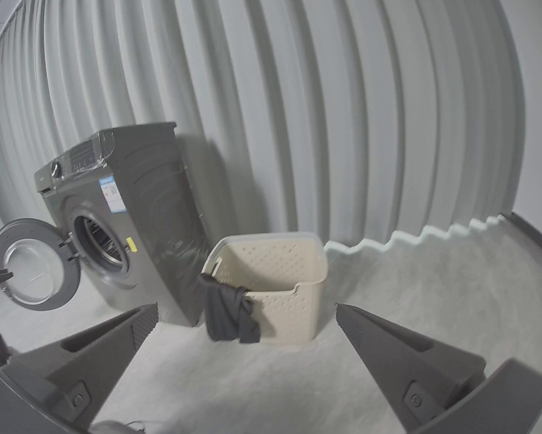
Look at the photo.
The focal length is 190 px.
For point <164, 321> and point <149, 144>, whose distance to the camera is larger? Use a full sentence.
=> Of point <164, 321> and point <149, 144>, the one farther from the camera is point <164, 321>.
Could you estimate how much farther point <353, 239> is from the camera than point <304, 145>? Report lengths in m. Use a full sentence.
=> With point <304, 145> set to zero depth, point <353, 239> sits at 0.204 m.
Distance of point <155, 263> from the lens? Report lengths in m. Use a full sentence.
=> The distance between the camera and point <155, 263> comes out to 0.557 m.
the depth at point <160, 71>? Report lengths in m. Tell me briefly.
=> The depth of point <160, 71> is 0.686 m.
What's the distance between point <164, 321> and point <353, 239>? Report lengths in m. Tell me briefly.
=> The 3D distance between point <164, 321> and point <353, 239> comes to 1.078 m.
